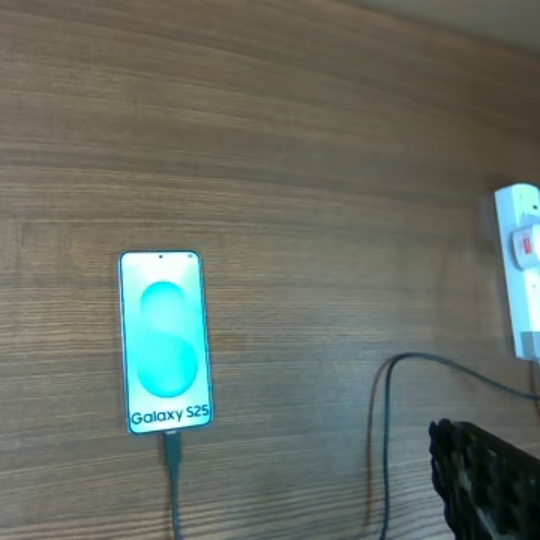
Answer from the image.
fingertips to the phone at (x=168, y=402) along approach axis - 0.23 meters.
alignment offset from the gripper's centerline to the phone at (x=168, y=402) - Left: 0.04 meters and down: 0.19 meters.
